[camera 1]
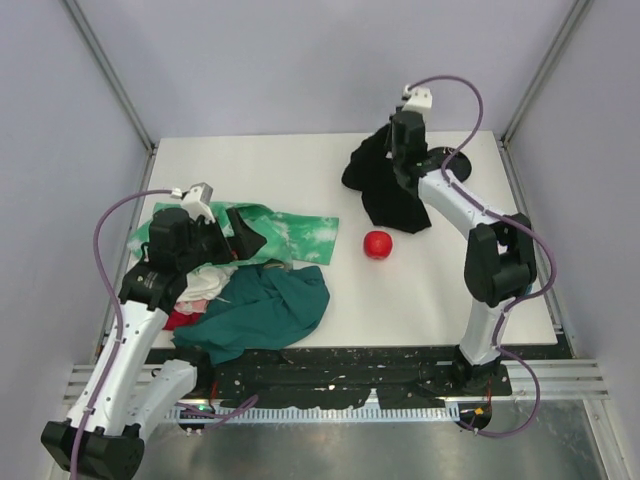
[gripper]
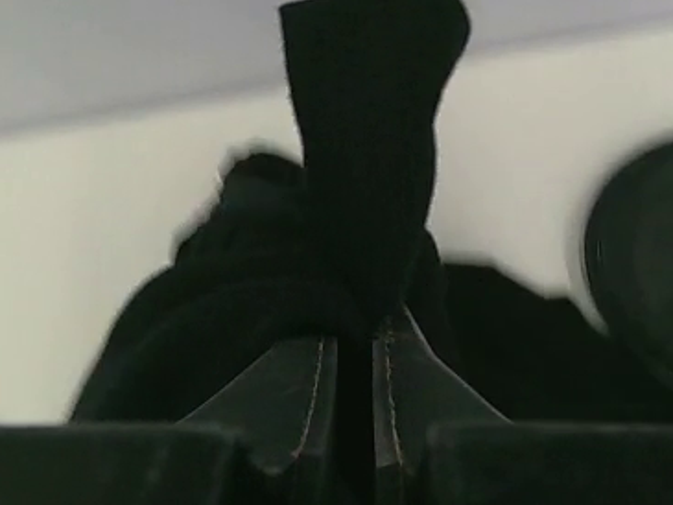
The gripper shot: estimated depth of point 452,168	401 millimetres
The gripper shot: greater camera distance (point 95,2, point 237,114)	point 237,114
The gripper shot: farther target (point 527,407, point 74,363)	point 74,363
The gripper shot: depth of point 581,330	349 millimetres
